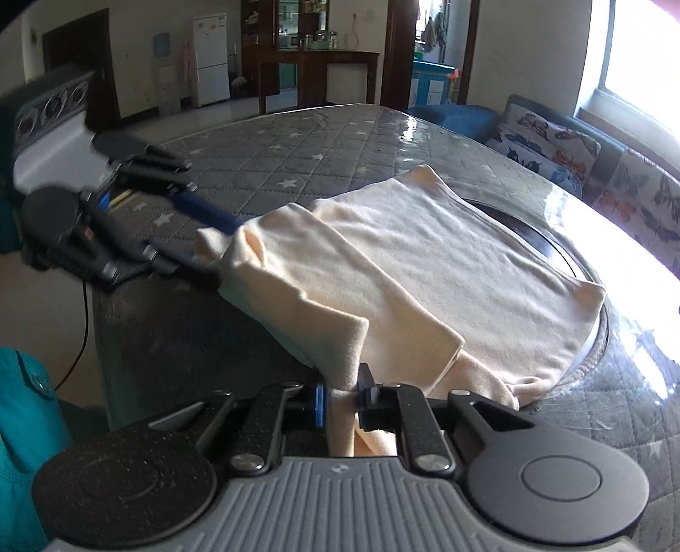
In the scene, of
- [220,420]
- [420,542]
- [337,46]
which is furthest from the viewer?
[337,46]

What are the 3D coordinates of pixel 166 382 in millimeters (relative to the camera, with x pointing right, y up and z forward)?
(-115, -59, 182)

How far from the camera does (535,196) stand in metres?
0.41

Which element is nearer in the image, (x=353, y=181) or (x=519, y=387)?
(x=519, y=387)

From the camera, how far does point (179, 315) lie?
223mm

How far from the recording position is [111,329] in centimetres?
20.8

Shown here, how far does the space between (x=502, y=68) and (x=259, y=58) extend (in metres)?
2.12

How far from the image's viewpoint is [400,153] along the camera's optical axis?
474mm

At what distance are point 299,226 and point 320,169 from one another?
18.0cm

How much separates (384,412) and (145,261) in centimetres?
15.7

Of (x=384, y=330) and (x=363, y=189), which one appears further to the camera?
(x=363, y=189)

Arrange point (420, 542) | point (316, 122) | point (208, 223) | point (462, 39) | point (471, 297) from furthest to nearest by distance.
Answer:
point (462, 39) → point (316, 122) → point (471, 297) → point (208, 223) → point (420, 542)

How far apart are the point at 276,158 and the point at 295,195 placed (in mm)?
128

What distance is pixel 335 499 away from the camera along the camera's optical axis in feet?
0.15

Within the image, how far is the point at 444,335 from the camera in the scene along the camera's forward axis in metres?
0.17

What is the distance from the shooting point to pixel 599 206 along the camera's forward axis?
1165 mm

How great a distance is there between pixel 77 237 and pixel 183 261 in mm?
72

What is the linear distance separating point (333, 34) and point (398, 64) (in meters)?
0.72

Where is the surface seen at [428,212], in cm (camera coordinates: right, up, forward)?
(10.0, 9.3, 34.1)

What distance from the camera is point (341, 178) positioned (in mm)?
391

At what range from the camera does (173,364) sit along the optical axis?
19.2cm

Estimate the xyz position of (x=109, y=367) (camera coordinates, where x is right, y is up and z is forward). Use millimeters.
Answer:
(-172, -55, 185)

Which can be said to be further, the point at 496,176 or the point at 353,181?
the point at 496,176
